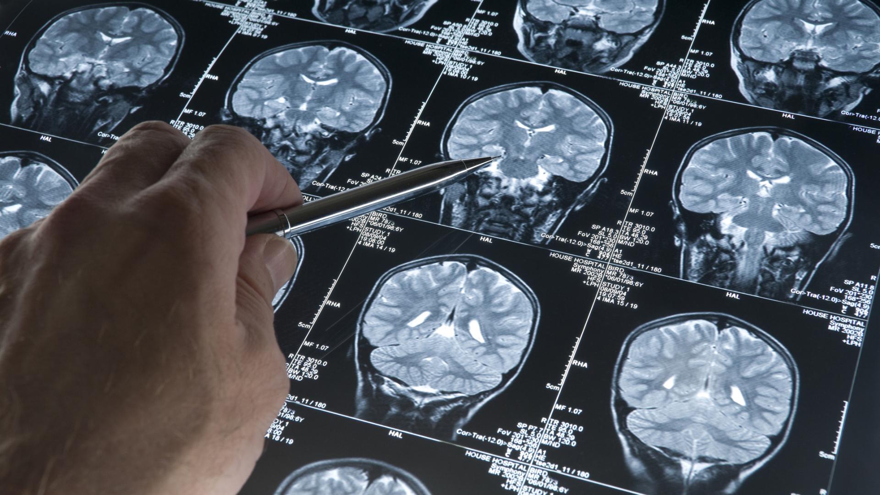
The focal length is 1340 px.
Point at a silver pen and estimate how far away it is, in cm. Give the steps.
Location: (362, 199)
Edges: (245, 233), (499, 157)
Span in pixels = √((499 − 245)² + (233 − 157)²) = 265 px
Physical span ≈ 7.5 cm
Depth = focal length × physical span ÷ span in pixels = 1340 × 7.5 ÷ 265 = 37.9 cm
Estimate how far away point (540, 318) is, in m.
0.41
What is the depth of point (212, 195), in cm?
31.0
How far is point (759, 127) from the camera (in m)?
0.44
